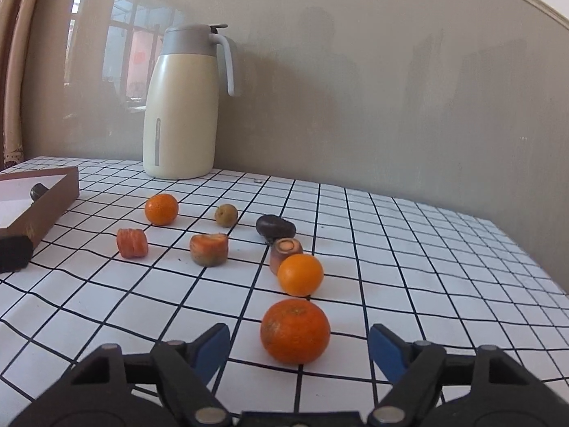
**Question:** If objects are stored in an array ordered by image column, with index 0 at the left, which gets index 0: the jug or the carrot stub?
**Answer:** The jug.

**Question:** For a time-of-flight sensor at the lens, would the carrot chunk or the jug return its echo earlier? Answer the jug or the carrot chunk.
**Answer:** The carrot chunk.

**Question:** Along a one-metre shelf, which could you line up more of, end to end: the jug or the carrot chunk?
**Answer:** The carrot chunk.

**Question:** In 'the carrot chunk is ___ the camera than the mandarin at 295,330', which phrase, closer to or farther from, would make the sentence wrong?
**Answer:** Closer to.

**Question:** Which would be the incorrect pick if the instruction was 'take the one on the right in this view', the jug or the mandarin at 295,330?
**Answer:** The jug.

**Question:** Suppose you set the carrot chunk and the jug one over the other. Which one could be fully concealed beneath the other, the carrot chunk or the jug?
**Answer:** The carrot chunk.

